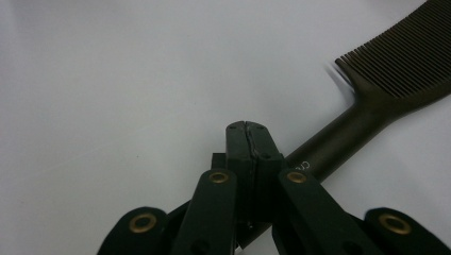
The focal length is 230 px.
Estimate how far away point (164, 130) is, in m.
0.13
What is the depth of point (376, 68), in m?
0.12
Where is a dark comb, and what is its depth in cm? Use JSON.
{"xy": [397, 68], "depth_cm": 12.3}
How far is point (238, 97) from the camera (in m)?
0.13
